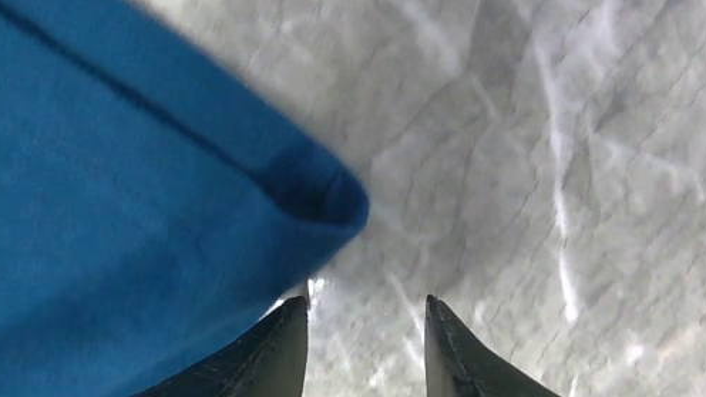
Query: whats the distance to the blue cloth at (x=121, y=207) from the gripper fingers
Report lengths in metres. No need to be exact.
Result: 0.07 metres.
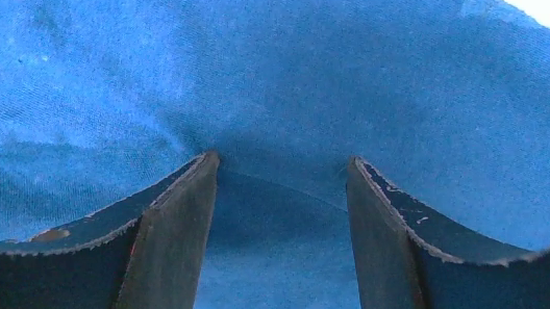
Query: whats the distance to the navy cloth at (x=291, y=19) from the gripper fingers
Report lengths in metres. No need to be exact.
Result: 0.05 metres.
